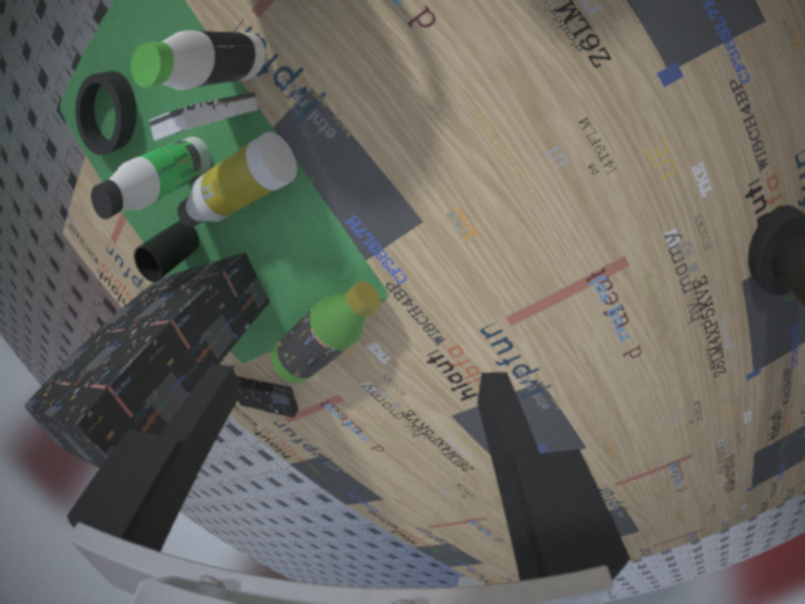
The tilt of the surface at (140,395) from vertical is 0 deg.
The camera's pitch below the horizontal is 54 deg.
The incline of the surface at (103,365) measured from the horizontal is 90 deg.
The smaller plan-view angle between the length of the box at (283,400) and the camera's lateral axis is 2 deg.
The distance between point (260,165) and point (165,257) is 156 mm.
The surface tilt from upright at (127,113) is 1 deg.
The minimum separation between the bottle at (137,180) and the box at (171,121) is 38 mm.
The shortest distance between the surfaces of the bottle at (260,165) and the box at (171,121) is 25 mm.
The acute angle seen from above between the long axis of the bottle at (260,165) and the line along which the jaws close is 25 deg.
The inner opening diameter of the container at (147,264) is 40 mm.
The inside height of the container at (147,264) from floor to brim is 60 mm.
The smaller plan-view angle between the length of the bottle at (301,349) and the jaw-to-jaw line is 48 deg.
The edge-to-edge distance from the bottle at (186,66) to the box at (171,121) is 13 mm.
